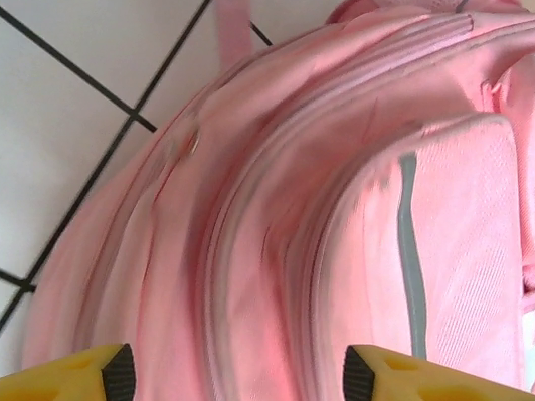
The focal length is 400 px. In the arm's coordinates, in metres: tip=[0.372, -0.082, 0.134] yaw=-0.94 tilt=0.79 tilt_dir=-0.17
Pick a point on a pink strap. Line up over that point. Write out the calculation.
Pink strap: at (239, 35)
Where the gripper would land: (87, 299)
Gap right in the picture ≈ 0.090 m
Gap up in the picture ≈ 0.159 m
Picture right, in the arm's axes = (cos(yaw), sin(yaw)) = (cos(-0.94), sin(-0.94)) = (0.590, -0.808)
Picture up, in the arm's axes = (-sin(yaw), cos(yaw)) = (0.808, 0.590)
Move = gap right × picture right + gap up × picture up = 0.090 × (0.590, -0.808) + 0.159 × (0.808, 0.590) = (0.182, 0.021) m
Target = tip + move = (0.372, -0.082) + (0.182, 0.021) = (0.554, -0.061) m
Distance to move = √(0.182² + 0.021²) = 0.183 m
Lined up to begin with (within 0.02 m)? 0.183 ≥ 0.02, so no
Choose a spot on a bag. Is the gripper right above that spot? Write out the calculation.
Bag: at (345, 193)
Where the gripper would land: (87, 299)
Gap right in the picture ≈ 0.053 m
Gap up in the picture ≈ 0.045 m
Picture right, in the arm's axes = (cos(yaw), sin(yaw)) = (cos(-0.94), sin(-0.94)) = (0.590, -0.808)
Picture up, in the arm's axes = (-sin(yaw), cos(yaw)) = (0.808, 0.590)
Move = gap right × picture right + gap up × picture up = 0.053 × (0.590, -0.808) + 0.045 × (0.808, 0.590) = (0.068, -0.016) m
Target = tip + move = (0.372, -0.082) + (0.068, -0.016) = (0.440, -0.098) m
Distance to move = √(0.068² + (-0.016)²) = 0.070 m
Lined up (within 0.02 m)? 0.070 ≥ 0.02, so no
